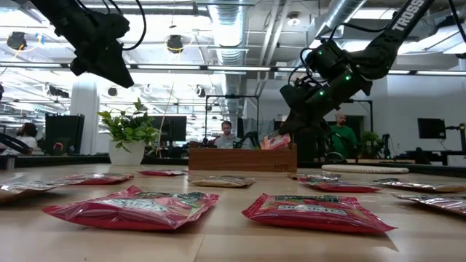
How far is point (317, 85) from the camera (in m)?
0.534
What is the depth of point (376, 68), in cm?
46.6
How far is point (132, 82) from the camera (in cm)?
47.1
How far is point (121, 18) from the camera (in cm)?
38.7
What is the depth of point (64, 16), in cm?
39.1
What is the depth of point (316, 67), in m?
0.539
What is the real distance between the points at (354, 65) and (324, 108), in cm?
11.8
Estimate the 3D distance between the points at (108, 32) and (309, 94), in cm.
42.0
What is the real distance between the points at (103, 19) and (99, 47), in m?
0.088
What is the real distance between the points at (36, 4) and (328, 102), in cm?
55.3
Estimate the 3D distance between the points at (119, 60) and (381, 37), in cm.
50.8
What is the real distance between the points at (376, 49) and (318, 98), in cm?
14.0
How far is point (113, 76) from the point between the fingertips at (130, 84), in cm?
3.4
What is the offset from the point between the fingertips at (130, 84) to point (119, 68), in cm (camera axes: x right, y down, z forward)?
-0.7, -2.4, -3.1
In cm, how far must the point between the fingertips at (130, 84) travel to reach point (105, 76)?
4.6
